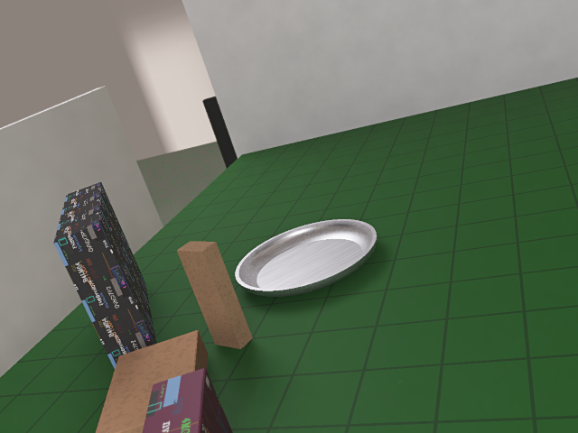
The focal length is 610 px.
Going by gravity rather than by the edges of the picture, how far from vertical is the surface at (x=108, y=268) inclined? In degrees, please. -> 0
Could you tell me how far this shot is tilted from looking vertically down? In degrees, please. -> 71
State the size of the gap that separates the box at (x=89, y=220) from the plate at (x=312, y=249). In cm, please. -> 9.2
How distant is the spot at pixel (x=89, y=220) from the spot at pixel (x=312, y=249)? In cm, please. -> 23.8
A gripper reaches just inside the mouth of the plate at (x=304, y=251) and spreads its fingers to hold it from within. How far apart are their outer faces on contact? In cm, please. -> 14.2
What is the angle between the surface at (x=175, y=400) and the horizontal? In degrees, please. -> 0
